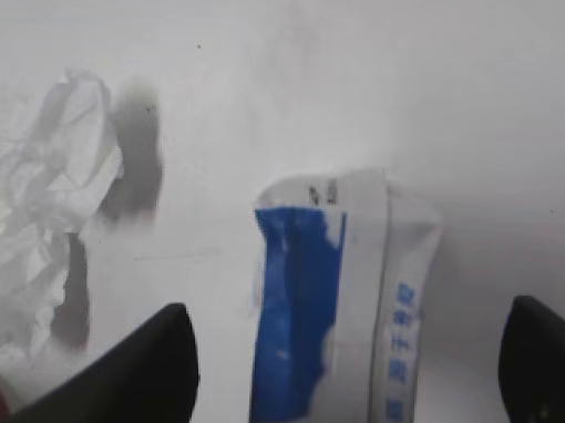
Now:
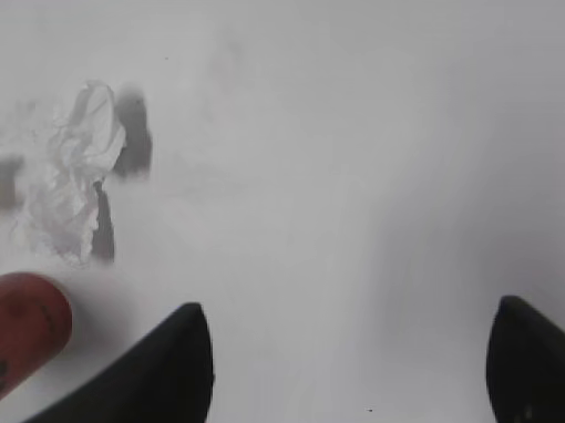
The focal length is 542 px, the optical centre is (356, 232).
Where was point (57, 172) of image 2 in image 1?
[8, 211]
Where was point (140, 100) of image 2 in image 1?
[151, 106]
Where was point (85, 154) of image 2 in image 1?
[53, 189]
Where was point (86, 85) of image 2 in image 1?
[65, 77]
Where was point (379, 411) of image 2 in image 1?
out of view
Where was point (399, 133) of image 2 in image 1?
[539, 187]
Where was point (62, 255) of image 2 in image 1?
[2, 347]
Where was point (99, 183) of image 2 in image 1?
[72, 233]
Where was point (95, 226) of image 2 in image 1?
[61, 298]
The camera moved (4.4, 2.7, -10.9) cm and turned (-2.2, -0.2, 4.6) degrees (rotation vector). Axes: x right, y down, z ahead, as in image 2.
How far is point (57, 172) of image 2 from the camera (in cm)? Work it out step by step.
Match in image 1: (8, 211)
Lens distortion: small
Corrected for the turn = (8, 211) rotated by (2.2, 0.2, -4.6) degrees = (9, 218)
Parallax in x = 9 - 57 = -48 px
Pixels from centre = 9 - 356 = -347 px
Depth = (focal length · move right - pixels from centre · move ahead) / parallax = (542 · 4.4 - (-347) · (-10.9)) / (-48) = (2384.8 - 3782.3) / (-48) = -1397.5 / (-48) = 29.1 cm
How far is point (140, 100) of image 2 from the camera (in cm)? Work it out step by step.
Match in image 1: (151, 106)
Lens distortion: small
Corrected for the turn = (151, 106) rotated by (2.2, 0.2, -4.6) degrees = (141, 101)
Parallax in x = 141 - 140 = 1 px, too small to triangulate
Depth by eye ≈ 30.4 cm
